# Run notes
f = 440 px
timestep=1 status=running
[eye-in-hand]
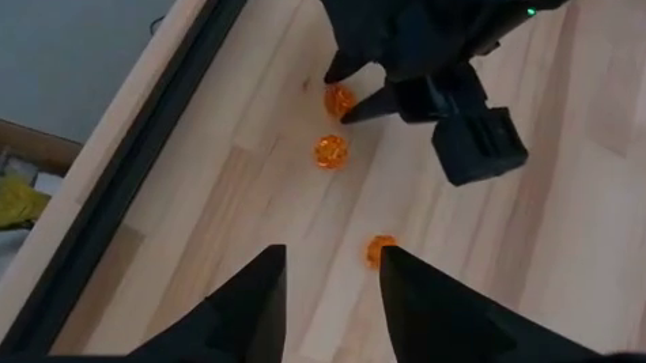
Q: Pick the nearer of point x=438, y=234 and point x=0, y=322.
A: Point x=0, y=322.
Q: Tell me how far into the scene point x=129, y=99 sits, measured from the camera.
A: 0.273 meters.
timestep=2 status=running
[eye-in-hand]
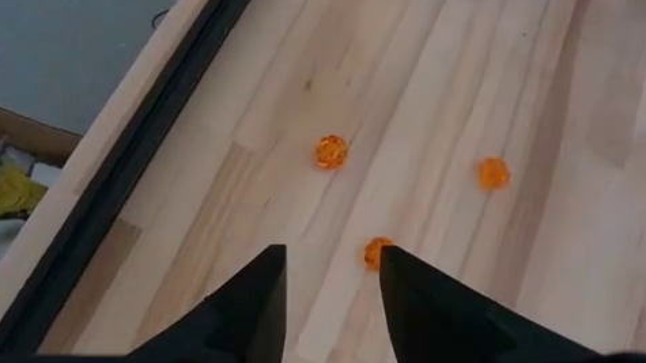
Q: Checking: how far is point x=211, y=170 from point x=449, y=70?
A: 0.204 meters.
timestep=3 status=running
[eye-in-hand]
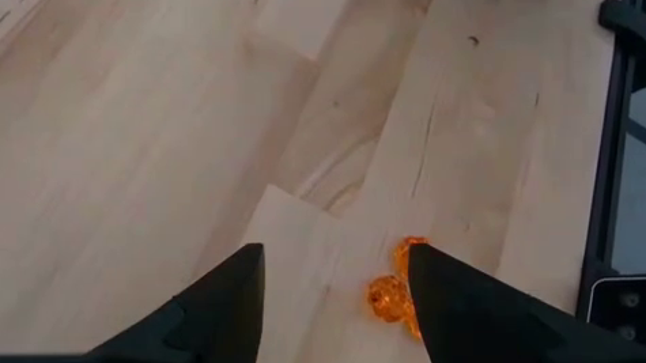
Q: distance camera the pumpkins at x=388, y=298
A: 0.222 meters.
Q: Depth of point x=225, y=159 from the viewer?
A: 0.221 meters.
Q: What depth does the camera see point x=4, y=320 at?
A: 0.170 meters.
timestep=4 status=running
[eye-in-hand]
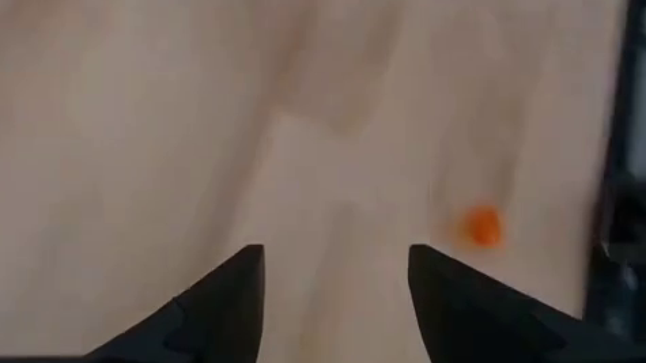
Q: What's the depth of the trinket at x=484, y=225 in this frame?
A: 0.246 meters.
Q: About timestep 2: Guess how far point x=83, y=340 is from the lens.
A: 0.237 meters.
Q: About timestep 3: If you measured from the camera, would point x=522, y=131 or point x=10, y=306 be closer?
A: Point x=10, y=306.
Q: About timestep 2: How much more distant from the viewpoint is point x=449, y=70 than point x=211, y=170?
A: 0.076 meters.
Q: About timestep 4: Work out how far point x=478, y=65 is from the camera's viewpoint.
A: 0.275 meters.
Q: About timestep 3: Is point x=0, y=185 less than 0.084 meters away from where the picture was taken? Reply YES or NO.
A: NO.
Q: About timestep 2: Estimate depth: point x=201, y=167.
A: 0.278 meters.
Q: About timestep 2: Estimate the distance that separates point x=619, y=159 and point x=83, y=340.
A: 0.433 meters.
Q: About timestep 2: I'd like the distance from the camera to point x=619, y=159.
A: 0.391 meters.
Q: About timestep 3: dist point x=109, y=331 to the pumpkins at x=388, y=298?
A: 0.130 meters.
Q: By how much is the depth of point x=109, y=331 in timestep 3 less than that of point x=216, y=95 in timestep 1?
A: 0.113 meters.
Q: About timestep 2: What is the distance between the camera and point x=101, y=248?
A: 0.250 meters.
